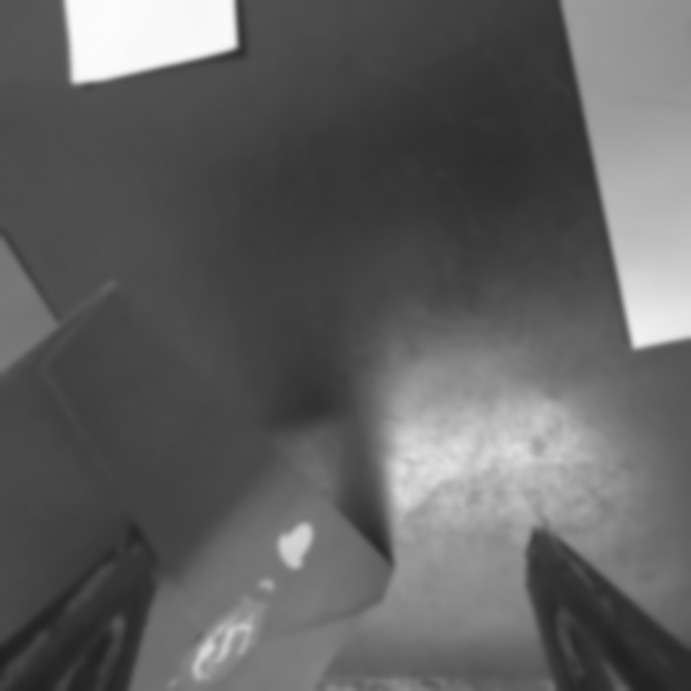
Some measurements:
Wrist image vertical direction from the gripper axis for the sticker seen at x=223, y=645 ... Down.
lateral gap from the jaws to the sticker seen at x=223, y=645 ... 3.7 cm to the left.
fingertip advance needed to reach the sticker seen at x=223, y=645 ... 1.0 cm.
